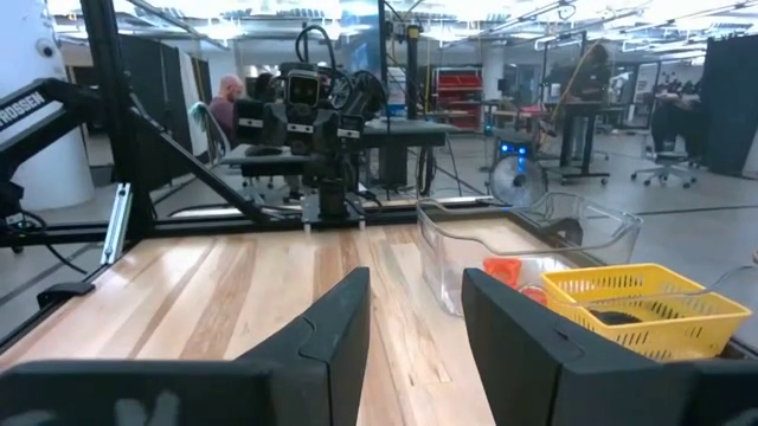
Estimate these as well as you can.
**Could you work out how far sideways the hand must move to line up with the yellow basket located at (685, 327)? Answer in a sentence.**
That's 26.3 cm to the right.

**Where is the yellow basket vertically relative to where my hand is pointing, in the wrist camera image? Answer in a sentence.**
The yellow basket is 15.9 cm down.

**Along the gripper's forward direction, how far do the fingertips have left to the yellow basket? Tell me briefly.**
Around 19.0 cm forward.

